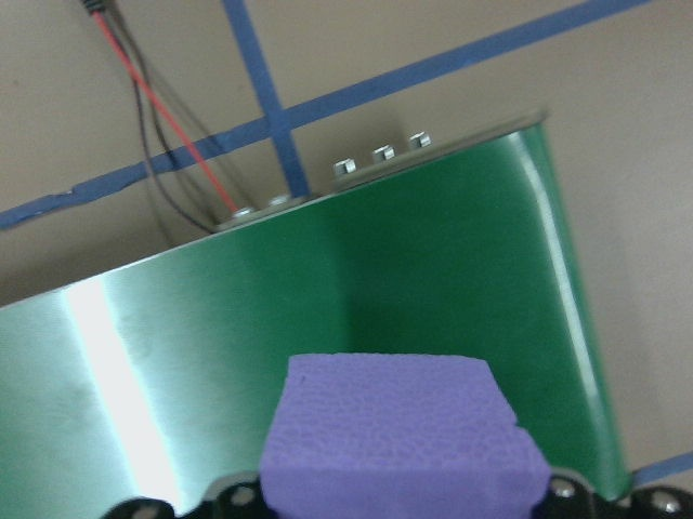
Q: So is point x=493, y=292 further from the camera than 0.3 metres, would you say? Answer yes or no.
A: no
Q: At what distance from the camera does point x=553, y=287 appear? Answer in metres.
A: I'd estimate 0.18 metres.
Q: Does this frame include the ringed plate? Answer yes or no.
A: no
